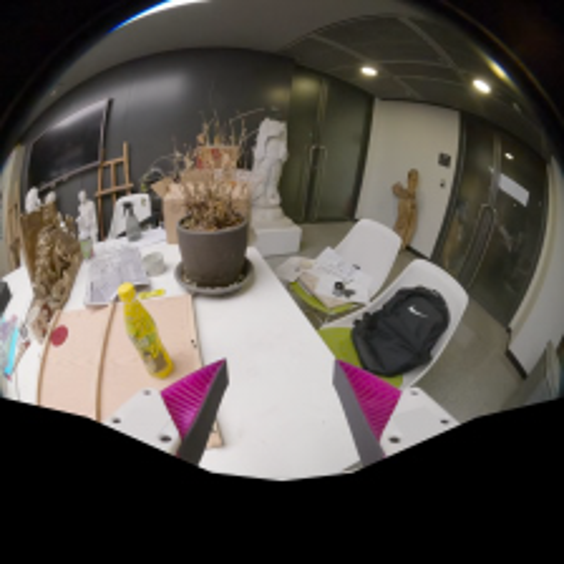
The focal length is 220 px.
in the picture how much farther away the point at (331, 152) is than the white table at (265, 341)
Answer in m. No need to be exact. Roughly 2.5 m farther from the camera.
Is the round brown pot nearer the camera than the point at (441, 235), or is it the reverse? The round brown pot is in front.
